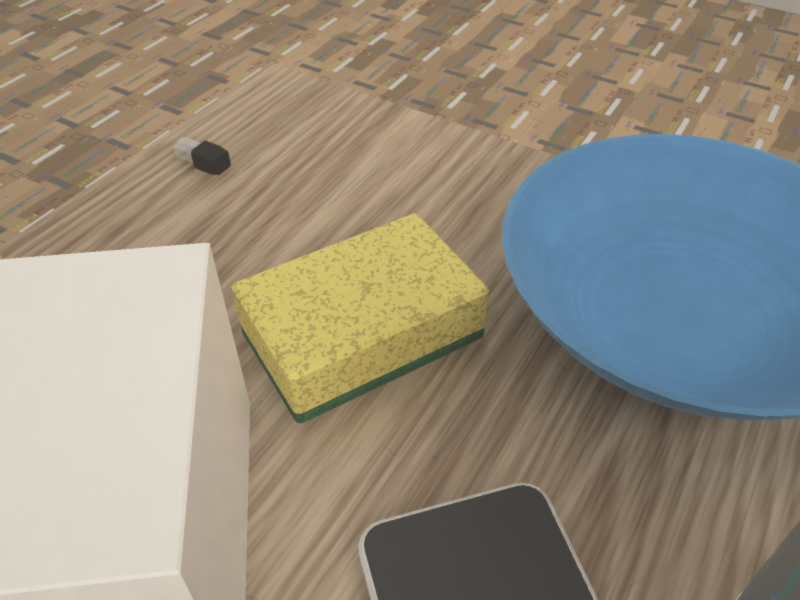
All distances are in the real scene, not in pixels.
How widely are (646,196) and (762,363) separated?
0.107 meters

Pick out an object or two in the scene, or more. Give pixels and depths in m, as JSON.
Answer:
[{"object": "plug", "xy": [203, 155], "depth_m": 0.427}, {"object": "sponge", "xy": [359, 314], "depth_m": 0.313}]

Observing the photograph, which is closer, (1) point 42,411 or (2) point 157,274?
(1) point 42,411

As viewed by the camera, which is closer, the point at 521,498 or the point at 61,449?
the point at 61,449

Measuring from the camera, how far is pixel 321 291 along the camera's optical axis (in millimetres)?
322

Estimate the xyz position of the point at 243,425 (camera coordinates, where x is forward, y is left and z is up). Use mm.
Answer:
(294, 62, -50)

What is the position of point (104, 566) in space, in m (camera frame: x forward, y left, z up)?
(0.172, 0.069, -0.062)

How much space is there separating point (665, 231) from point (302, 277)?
0.635 ft

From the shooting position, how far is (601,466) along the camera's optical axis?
0.299 m

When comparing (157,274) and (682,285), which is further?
(682,285)

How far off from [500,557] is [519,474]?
0.041 m

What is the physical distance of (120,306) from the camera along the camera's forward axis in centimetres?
23.0

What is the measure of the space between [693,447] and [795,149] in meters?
1.456

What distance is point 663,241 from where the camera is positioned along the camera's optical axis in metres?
0.386

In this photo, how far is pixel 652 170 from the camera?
0.387m

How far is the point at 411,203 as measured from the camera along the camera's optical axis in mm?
417

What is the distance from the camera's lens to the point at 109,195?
423 millimetres

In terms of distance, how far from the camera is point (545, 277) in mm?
350
